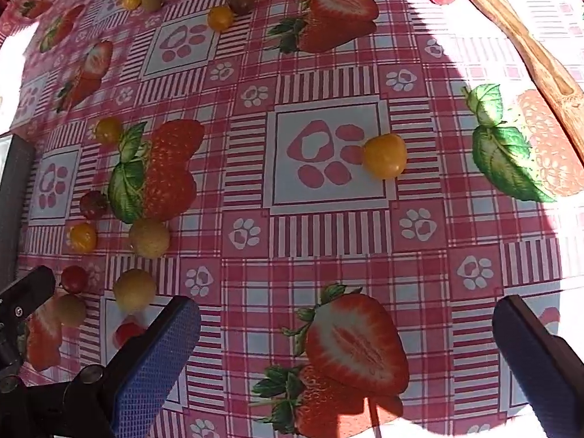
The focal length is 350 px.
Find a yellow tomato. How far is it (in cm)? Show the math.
Pixel: (384, 154)
Endpoints: (382, 134), (387, 179)
Apparent size = √((387 − 382)² + (179 − 134)²) = 45 px
True size ≈ 2.4 cm
Distance from the camera = focal length × true size / apparent size = 350 × 2.4 / 45 = 18.7 cm
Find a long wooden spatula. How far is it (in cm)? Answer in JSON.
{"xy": [565, 92], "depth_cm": 18.7}
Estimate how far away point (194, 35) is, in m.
0.253
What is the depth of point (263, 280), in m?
0.185
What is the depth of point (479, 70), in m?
0.209
